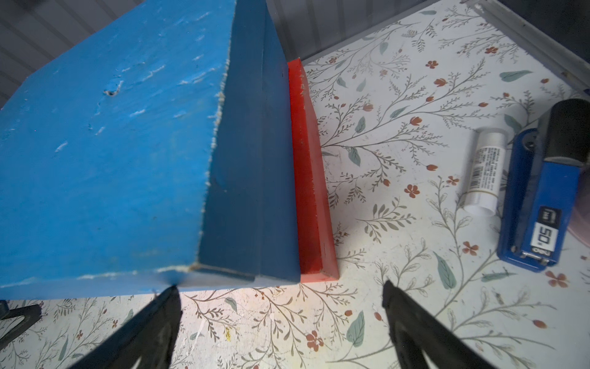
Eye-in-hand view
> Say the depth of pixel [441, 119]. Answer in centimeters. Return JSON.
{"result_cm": 29.4}
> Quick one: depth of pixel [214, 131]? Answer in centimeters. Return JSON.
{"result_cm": 8.8}
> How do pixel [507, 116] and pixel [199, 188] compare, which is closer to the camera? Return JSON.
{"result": "pixel [199, 188]"}
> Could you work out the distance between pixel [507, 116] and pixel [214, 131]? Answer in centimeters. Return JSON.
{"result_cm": 36.6}
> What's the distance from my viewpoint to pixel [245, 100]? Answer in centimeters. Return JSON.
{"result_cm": 12.1}
